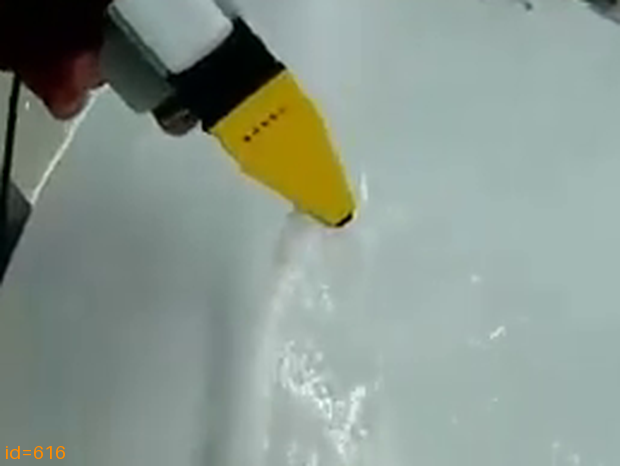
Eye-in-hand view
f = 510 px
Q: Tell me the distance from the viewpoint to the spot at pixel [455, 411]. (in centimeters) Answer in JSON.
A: {"answer_cm": 18.1}
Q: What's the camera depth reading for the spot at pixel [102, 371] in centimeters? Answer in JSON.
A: {"answer_cm": 18.2}
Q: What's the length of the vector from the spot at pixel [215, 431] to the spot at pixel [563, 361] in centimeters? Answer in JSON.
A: {"answer_cm": 15.8}
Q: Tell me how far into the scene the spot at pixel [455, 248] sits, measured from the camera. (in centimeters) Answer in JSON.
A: {"answer_cm": 25.9}
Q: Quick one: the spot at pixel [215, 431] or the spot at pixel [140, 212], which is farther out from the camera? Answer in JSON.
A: {"answer": "spot at pixel [140, 212]"}
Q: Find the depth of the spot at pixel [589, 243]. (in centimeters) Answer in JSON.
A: {"answer_cm": 28.7}
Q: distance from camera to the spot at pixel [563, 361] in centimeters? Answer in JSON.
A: {"answer_cm": 20.7}
